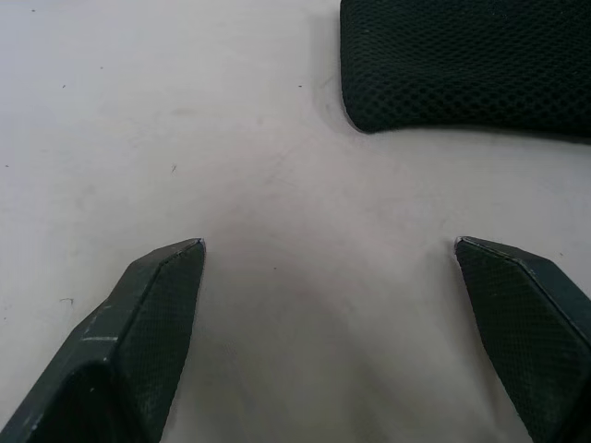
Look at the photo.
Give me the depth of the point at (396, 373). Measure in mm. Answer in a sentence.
From where the picture was taken, the point at (396, 373) is about 89 millimeters away.
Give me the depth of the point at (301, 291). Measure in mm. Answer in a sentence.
From where the picture was taken, the point at (301, 291) is about 100 millimeters away.
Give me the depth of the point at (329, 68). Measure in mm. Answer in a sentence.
From where the picture was taken, the point at (329, 68) is about 140 millimeters away.
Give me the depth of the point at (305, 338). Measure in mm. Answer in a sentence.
From where the picture was taken, the point at (305, 338) is about 94 millimeters away.
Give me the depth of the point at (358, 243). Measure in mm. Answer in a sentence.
From where the picture was taken, the point at (358, 243) is about 106 millimeters away.
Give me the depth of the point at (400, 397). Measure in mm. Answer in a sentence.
From where the picture was taken, the point at (400, 397) is about 86 millimeters away.
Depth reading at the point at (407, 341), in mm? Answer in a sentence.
From where the picture was taken, the point at (407, 341) is about 92 millimeters away.
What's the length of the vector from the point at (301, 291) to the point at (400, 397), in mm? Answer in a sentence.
In the real scene, the point at (301, 291) and the point at (400, 397) are separated by 35 millimeters, point to point.
